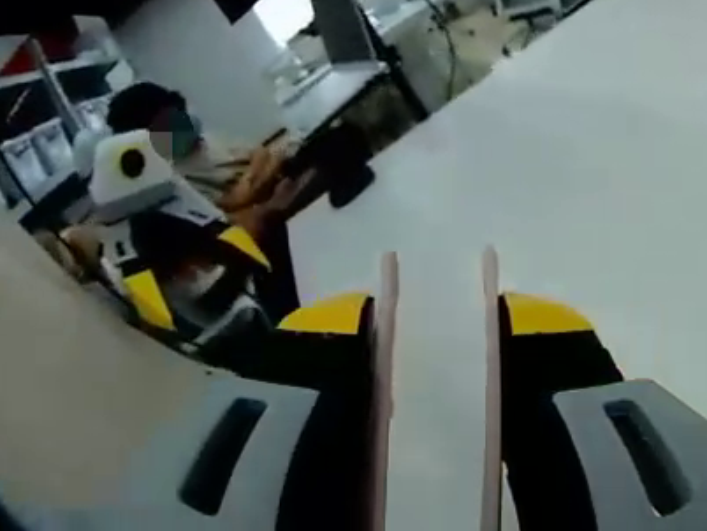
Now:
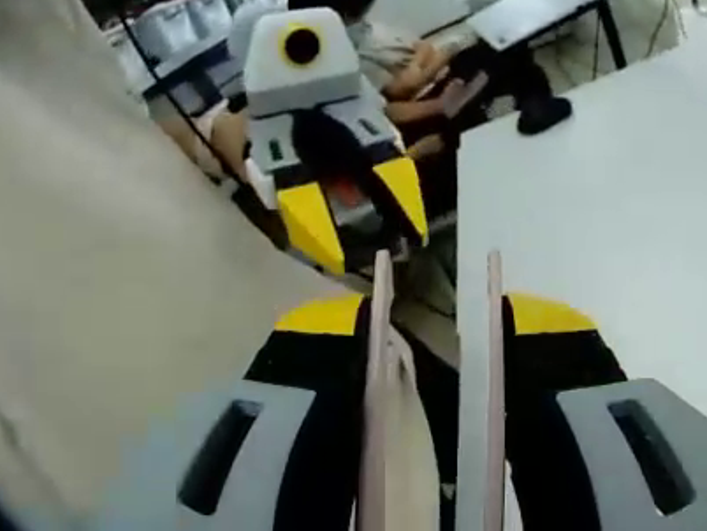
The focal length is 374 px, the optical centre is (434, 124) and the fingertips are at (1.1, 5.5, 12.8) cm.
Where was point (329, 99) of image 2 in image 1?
[158, 201]
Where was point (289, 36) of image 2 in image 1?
[122, 155]
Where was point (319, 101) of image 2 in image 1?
[150, 204]
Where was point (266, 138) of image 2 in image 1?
[113, 240]
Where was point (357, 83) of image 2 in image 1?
[177, 186]
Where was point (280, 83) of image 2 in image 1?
[120, 194]
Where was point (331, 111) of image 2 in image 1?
[164, 209]
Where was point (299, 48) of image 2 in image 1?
[130, 165]
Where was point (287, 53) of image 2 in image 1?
[122, 169]
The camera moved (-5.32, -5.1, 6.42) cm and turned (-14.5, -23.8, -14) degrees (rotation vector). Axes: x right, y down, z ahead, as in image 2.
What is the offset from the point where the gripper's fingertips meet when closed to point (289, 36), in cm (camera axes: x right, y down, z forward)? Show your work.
In image 1: (122, 155)
Lens distortion: too large to triangulate
Estimated depth ≈ 21.9 cm
Right of the camera ≈ -9.1 cm
Down from the camera ≈ -5.6 cm
From the fingertips = (right, down, depth) - fingertips = (-9.1, -5.6, 21.9) - (1.1, 5.5, 12.8) = (-10.2, -11.1, 9.1) cm
Between the fingers? no
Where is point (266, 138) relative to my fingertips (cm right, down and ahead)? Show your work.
In image 1: (113, 240)
Lens distortion: too large to triangulate
Estimated depth ≈ 21.4 cm
Right of the camera ≈ -10.3 cm
Down from the camera ≈ 0.8 cm
From the fingertips = (right, down, depth) - fingertips = (-10.3, 0.8, 21.4) - (1.1, 5.5, 12.8) = (-11.4, -4.7, 8.6) cm
Between the fingers? no
